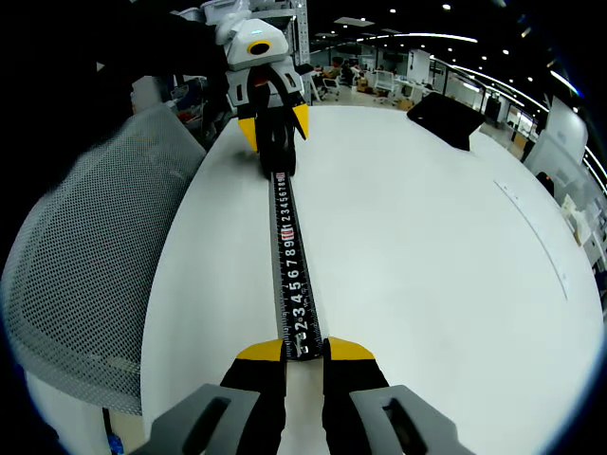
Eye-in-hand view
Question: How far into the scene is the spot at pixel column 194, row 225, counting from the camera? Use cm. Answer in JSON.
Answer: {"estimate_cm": 20.7}

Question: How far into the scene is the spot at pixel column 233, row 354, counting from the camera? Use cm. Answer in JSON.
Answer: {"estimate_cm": 12.2}

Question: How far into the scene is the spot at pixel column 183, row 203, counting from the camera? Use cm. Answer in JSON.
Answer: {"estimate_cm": 23.8}

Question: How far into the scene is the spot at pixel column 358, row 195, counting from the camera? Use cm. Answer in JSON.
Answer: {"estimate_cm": 22.2}

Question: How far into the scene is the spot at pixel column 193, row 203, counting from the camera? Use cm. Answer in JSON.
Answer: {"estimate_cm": 23.5}

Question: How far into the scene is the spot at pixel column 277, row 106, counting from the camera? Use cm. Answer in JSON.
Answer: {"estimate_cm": 22.6}

